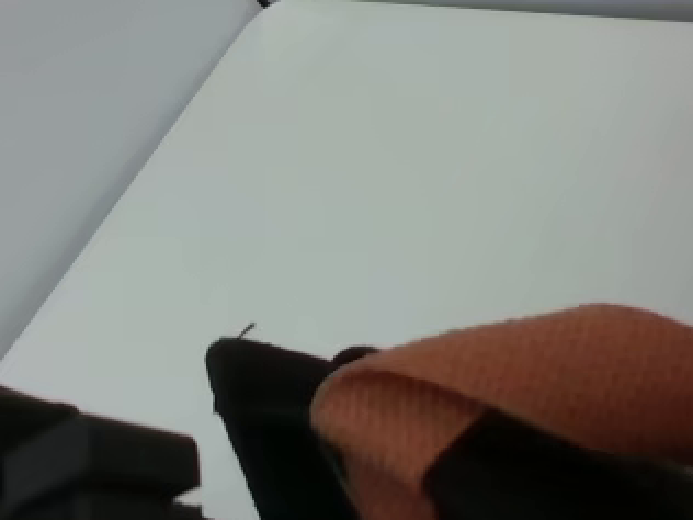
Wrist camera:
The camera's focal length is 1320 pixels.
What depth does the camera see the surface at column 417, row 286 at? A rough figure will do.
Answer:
Depth: 55 cm.
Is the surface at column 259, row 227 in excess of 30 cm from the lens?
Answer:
Yes
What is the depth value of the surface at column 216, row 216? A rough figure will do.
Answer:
The camera is 67 cm from the surface at column 216, row 216.
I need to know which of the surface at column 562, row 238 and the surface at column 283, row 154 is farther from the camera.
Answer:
Probably the surface at column 283, row 154.
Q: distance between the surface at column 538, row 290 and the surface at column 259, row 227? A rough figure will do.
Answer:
It comes to 18 cm.
